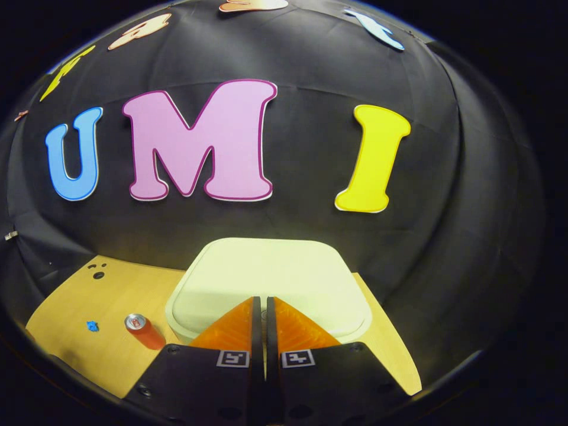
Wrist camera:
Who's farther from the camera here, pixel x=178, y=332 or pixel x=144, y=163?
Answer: Pixel x=144, y=163.
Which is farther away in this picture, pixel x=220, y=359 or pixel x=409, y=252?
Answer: Pixel x=409, y=252.
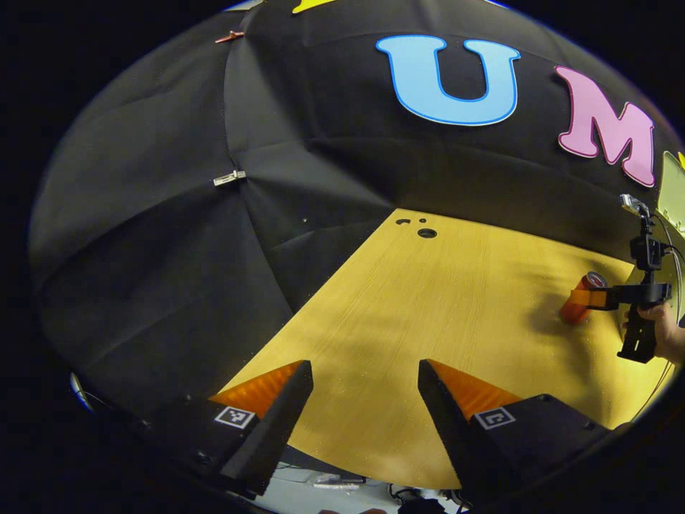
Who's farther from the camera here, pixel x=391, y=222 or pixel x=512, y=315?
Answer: Pixel x=391, y=222.
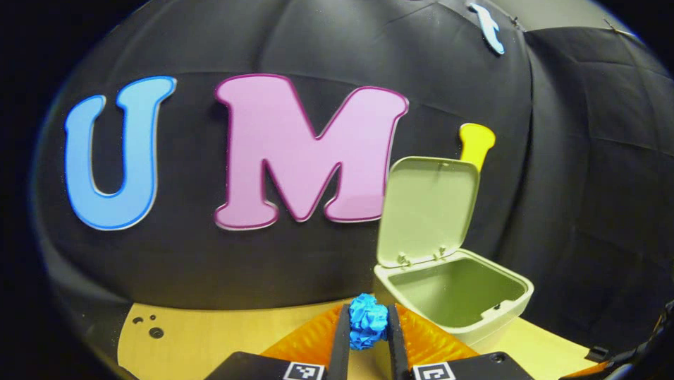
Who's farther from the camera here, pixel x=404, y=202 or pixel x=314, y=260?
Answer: Pixel x=314, y=260.
